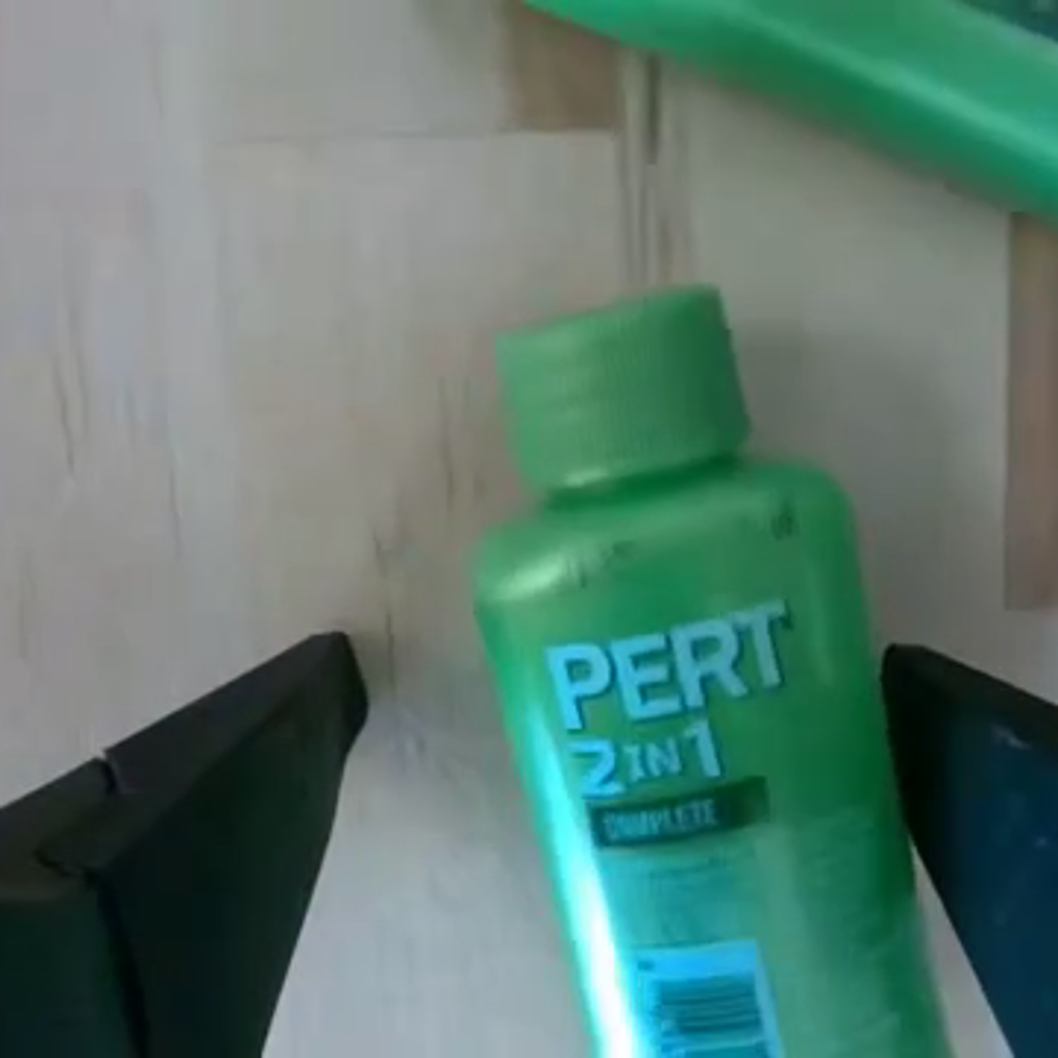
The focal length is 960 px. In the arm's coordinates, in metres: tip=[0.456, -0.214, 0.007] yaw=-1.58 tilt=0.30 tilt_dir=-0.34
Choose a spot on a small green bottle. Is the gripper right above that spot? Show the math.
Small green bottle: pixel (712, 768)
Going straight down, the gripper lands at: (614, 703)
Error right in the picture: about 0.003 m
Error up in the picture: about 0.001 m
Picture right, in the arm's axes = (cos(yaw), sin(yaw)) = (cos(-1.58), sin(-1.58)) = (-0.009, -1.000)
Picture up, in the arm's axes = (-sin(yaw), cos(yaw)) = (1.000, -0.009)
Move = error right * picture right + error up * picture up = 0.003 * (-0.009, -1.000) + 0.001 * (1.000, -0.009) = (0.001, -0.003) m
Goal = tip + move = (0.456, -0.214) + (0.001, -0.003) = (0.457, -0.217) m
Distance to move = sqrt(0.001^2 + (-0.003)^2) = 0.003 m
Lined up (within 0.02 m)? 0.003 < 0.02, so yes
